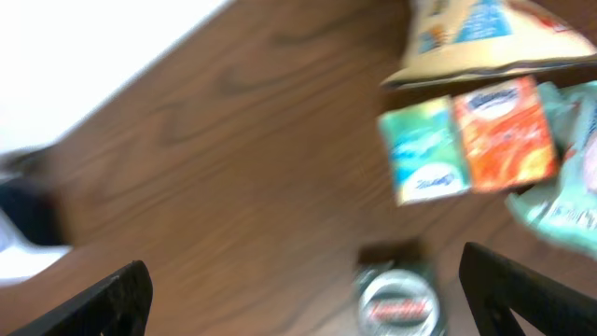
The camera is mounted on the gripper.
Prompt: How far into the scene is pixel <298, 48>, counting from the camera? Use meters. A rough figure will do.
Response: Close to 0.31m.

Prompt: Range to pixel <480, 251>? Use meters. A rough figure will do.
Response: Roughly 0.08m from the viewpoint.

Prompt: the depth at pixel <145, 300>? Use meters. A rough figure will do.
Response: I'd estimate 0.09m.

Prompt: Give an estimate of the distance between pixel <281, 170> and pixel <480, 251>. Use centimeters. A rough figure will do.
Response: Somewhere around 23cm.

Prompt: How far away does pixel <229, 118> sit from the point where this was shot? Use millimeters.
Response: I'd estimate 330mm.

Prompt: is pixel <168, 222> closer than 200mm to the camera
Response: no

